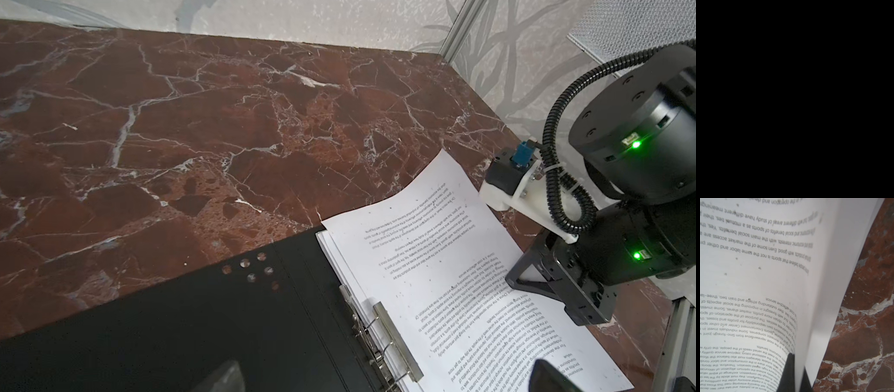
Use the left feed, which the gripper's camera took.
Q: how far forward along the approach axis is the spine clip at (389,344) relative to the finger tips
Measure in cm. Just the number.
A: 11.9
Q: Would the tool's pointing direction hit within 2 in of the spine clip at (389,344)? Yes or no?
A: no
